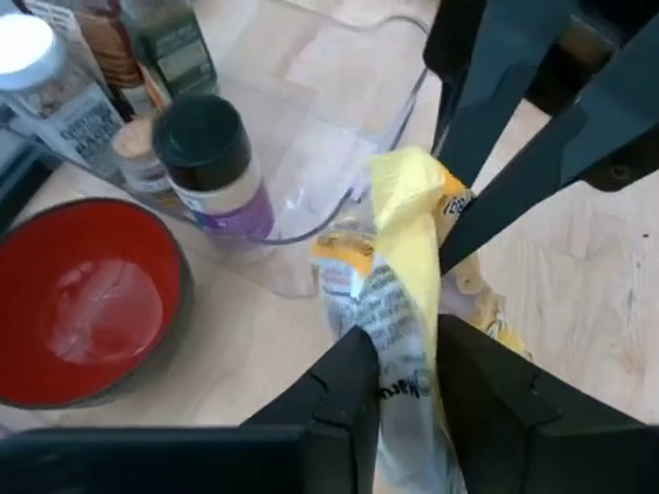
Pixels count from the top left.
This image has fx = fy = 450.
Would the gripper have to move left or right to meet the jar seen at (14, 52)?
left
What's the camera depth reading for the jar seen at (14, 52)? Round it. Write numbers in words.
twenty-four centimetres
